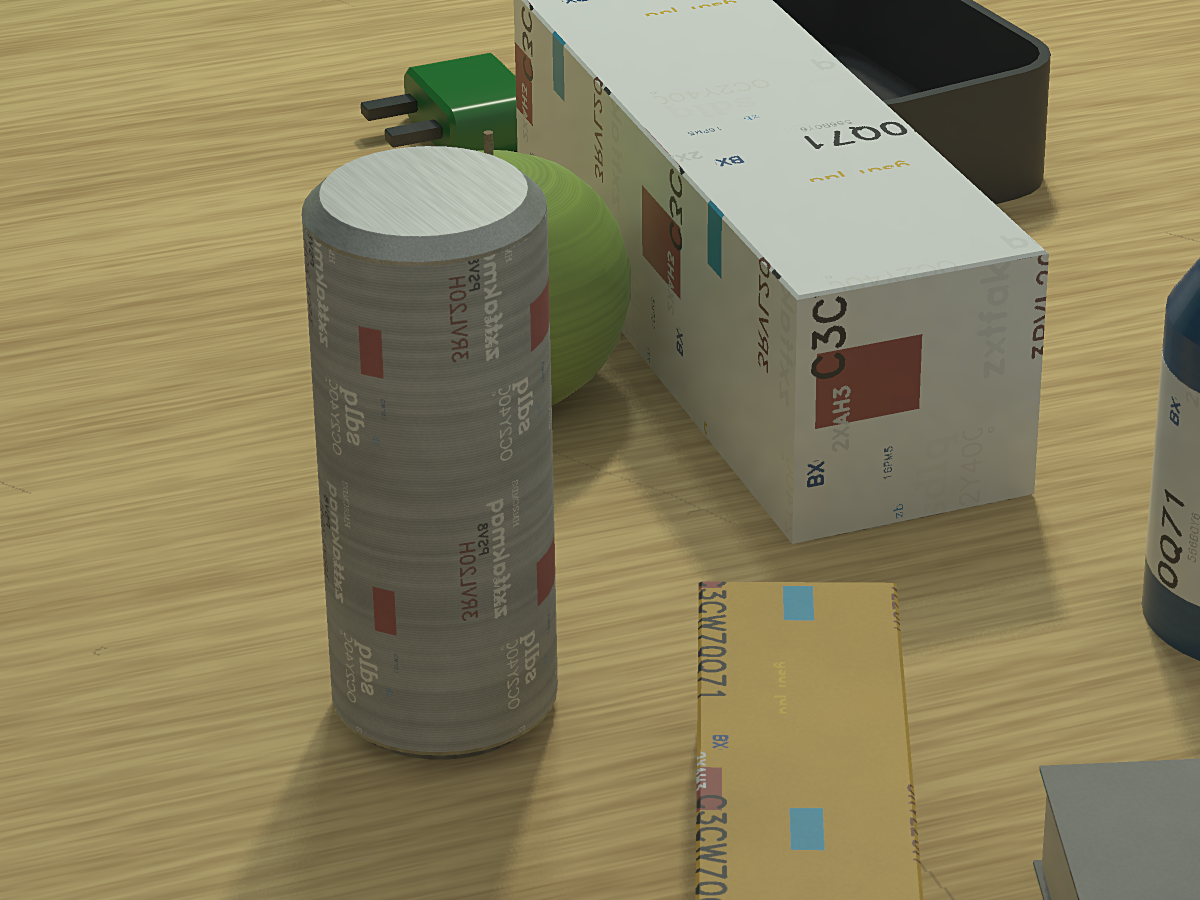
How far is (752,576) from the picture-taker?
838mm

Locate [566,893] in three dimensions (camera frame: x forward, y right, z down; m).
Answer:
(0.727, -0.007, 0.096)

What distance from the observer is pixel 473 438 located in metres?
0.73

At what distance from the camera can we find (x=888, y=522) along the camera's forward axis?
33.75 inches

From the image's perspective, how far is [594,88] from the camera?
93.3cm

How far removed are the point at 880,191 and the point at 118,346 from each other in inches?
8.95

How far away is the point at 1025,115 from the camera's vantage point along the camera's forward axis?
101.1 centimetres

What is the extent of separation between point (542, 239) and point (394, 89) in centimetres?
39.0

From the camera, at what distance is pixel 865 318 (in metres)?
0.82

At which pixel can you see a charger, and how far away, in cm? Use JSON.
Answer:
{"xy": [453, 105], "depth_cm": 104.3}

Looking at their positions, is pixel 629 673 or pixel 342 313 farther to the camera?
pixel 629 673

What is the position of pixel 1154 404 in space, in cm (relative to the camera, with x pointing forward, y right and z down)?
(91.2, 15.1, -1.2)

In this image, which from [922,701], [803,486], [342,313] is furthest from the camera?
[803,486]

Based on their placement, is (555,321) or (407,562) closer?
(407,562)

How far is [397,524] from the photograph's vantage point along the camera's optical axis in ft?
2.41

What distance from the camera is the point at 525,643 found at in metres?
0.76

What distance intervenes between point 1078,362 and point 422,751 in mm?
259

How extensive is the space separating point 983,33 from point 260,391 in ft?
0.89
